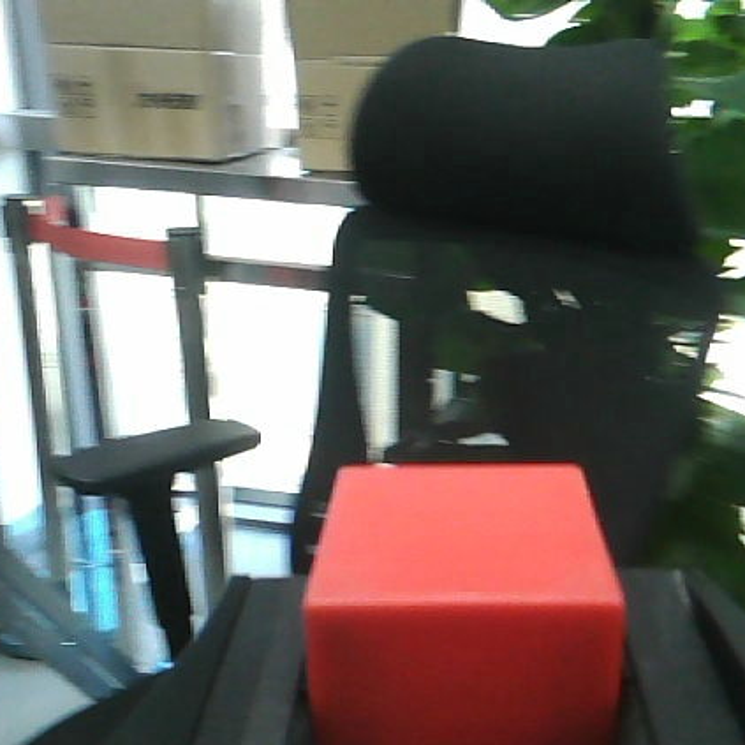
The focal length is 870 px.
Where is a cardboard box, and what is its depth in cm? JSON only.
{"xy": [125, 30], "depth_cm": 145.5}
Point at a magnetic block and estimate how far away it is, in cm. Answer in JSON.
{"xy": [465, 606], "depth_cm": 8.1}
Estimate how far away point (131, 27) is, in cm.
145.2
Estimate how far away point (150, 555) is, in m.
0.917
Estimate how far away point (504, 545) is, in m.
0.090
